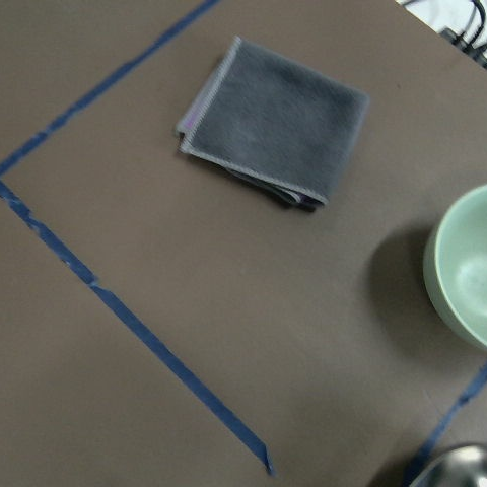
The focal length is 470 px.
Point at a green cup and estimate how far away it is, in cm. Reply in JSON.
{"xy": [479, 248], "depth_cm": 37.7}
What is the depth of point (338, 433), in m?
0.345
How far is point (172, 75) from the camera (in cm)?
41.1
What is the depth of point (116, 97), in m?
0.402
